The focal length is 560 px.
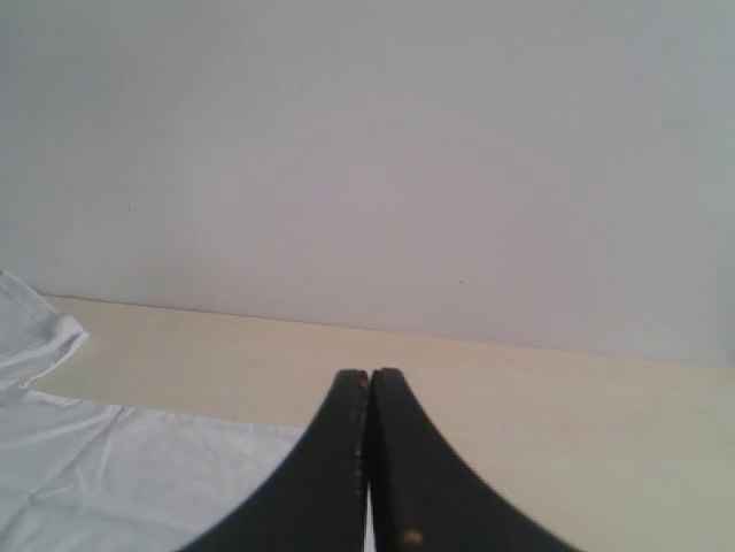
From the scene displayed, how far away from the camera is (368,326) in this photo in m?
0.68

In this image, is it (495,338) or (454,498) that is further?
(495,338)

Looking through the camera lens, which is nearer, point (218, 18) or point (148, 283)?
point (218, 18)

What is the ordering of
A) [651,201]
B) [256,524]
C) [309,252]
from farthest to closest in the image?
[309,252] > [651,201] > [256,524]

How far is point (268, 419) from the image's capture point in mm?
541

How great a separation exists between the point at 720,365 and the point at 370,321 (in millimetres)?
411

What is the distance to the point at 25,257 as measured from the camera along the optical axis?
656 mm

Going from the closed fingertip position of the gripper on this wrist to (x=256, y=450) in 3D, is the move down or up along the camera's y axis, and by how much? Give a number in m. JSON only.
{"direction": "down", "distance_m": 0.141}

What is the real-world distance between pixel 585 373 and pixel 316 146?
39.1 cm

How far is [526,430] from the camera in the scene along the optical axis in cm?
55.7

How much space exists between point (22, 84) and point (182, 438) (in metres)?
0.36

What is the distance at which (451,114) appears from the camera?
51.5 centimetres

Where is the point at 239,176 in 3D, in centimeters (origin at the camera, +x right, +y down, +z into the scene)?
(-12.8, -7.9, 57.2)

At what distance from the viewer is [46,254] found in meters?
0.65

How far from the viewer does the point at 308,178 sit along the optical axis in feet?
1.86

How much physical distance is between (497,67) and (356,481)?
46.7 centimetres

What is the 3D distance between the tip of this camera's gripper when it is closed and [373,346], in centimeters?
53.5

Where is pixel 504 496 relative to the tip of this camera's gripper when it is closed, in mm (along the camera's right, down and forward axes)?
(117, 173, 369)

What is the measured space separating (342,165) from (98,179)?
25.6 centimetres

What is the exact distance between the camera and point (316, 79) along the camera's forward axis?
50.7 cm

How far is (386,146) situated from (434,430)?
0.47 metres

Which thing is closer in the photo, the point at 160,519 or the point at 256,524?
the point at 256,524

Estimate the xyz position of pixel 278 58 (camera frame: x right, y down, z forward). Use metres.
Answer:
(-0.077, -0.172, 0.498)

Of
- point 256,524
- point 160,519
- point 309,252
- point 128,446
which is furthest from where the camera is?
point 309,252

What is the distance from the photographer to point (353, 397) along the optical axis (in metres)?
0.10

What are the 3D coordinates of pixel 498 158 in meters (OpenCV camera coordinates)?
(0.126, -0.091, 0.537)

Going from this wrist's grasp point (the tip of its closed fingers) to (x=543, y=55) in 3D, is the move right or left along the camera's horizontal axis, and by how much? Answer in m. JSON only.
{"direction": "right", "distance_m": 0.148}
